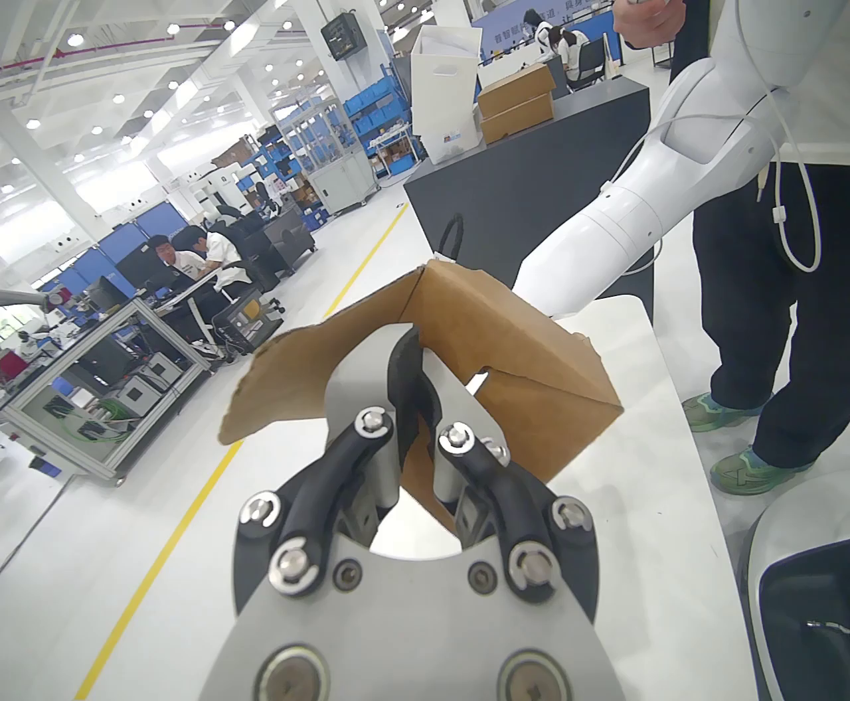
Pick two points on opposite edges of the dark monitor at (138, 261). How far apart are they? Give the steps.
Real size ~ 24.1 cm
Endpoints: (131, 252), (150, 278)
Size in pixels = sqrt((150 - 131)**2 + (278 - 252)**2) = 32 px
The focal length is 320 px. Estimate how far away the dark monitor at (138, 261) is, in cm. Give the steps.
Distance from the camera = focal length * real size / size in pixels = 320 * 24.1 / 32 = 241.0 cm
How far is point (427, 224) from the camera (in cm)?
114.9
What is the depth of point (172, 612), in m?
1.278
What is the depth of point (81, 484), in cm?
252.0
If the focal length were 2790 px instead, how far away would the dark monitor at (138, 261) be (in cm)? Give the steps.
Distance from the camera = focal length * real size / size in pixels = 2790 * 24.1 / 32 = 2101.2 cm
